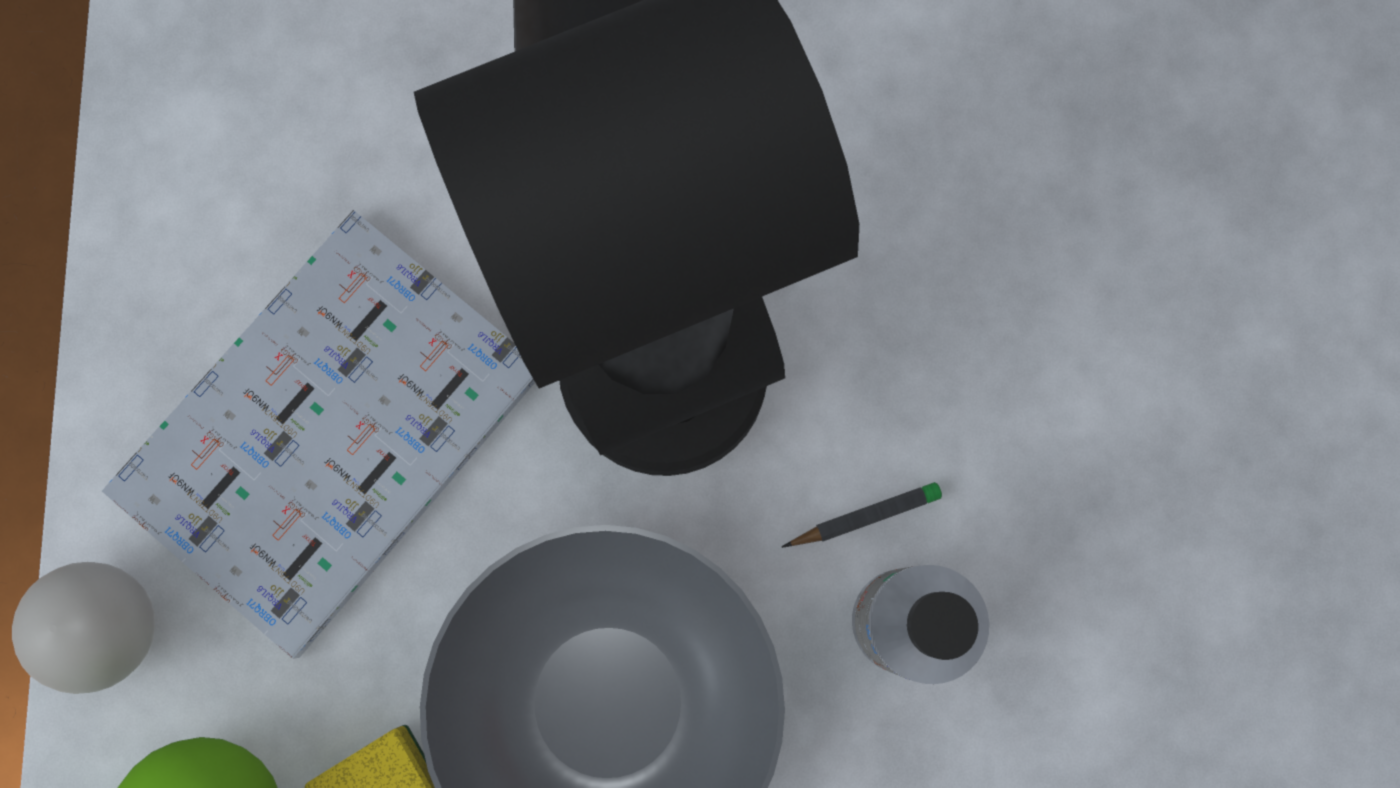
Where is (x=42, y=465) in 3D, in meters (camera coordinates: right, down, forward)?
(-0.746, 0.081, 1.502)

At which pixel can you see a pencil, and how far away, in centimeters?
[869,515], 71.1 centimeters

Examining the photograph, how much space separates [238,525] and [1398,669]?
62.4 cm

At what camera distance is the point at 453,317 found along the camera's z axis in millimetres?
725

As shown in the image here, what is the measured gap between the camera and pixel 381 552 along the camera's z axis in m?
0.706

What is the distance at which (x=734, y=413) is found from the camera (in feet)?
2.274

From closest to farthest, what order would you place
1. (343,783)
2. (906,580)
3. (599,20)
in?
(599,20), (906,580), (343,783)

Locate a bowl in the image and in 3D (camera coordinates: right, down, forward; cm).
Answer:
[602,671], at (-5.2, 14.8, 70.4)

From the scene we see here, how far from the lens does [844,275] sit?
2.428ft

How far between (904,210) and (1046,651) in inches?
10.00

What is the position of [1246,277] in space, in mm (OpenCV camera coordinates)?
(305, -65, 739)

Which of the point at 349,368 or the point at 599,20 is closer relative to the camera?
the point at 599,20

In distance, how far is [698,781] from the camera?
0.687 m

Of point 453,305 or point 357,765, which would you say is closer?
point 357,765

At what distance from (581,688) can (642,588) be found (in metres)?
0.062

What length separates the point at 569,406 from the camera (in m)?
0.696

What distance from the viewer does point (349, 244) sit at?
0.731 metres

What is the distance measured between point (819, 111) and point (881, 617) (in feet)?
1.153

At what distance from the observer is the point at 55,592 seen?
25.75 inches
